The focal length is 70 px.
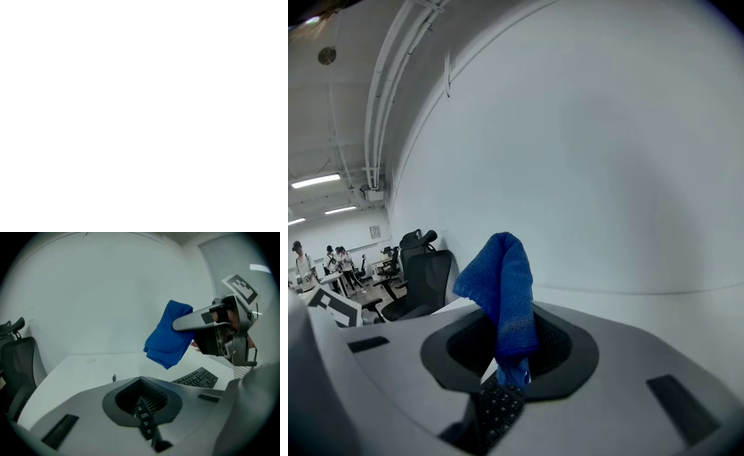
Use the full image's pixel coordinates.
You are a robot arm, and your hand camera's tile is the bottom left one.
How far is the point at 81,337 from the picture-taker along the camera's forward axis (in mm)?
350

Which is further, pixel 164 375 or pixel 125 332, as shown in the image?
pixel 125 332

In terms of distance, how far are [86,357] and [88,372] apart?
0.165 m

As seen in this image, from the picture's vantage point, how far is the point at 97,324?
0.372 m

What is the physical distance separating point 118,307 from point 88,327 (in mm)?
234

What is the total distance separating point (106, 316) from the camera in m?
0.378

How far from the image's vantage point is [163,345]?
0.128 meters

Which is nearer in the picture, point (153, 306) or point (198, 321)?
point (198, 321)

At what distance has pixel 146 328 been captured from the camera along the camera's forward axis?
495 mm

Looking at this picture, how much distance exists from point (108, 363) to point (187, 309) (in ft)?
1.291

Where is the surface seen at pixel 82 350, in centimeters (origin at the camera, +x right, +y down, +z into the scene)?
(-39.3, 3.9, 37.1)

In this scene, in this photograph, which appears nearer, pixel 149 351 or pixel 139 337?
pixel 149 351

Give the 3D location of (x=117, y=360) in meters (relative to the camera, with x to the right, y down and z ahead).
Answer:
(-0.133, 0.098, 0.373)

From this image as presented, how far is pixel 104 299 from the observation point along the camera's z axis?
13.42 inches

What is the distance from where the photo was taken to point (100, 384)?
0.198 meters

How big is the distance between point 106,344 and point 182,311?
1.474 ft

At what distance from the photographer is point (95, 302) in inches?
12.90
